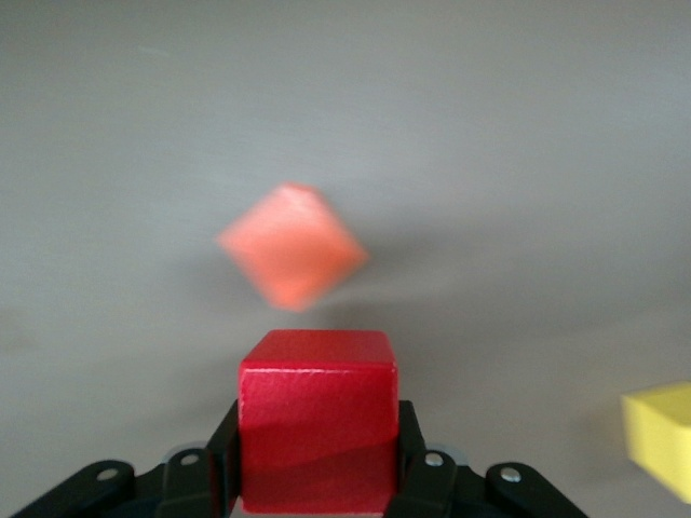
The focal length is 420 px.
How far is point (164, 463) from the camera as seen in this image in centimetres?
11.6

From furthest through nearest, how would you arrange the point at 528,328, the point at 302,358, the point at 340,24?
the point at 528,328
the point at 340,24
the point at 302,358

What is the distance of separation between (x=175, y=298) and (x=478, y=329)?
0.20 meters

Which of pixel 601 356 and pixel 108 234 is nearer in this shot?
pixel 108 234

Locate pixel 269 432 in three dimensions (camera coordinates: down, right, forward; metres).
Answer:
(0.053, -0.025, 0.131)

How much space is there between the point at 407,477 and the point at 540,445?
0.23m

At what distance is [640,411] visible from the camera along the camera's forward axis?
0.29 metres

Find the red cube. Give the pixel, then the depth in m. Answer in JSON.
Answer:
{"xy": [316, 432], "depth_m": 0.130}

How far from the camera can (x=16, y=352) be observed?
0.27 m

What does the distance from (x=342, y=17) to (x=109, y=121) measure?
155 mm

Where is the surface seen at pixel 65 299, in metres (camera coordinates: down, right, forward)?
(0.023, -0.180, 0.264)

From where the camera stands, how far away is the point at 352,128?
0.26 meters

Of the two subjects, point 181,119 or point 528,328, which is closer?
point 181,119

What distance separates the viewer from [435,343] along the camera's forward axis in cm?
28.0

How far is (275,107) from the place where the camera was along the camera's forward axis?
0.26 meters

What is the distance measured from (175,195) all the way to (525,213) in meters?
0.22

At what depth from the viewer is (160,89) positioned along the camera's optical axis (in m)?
0.25

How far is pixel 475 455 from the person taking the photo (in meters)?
0.29
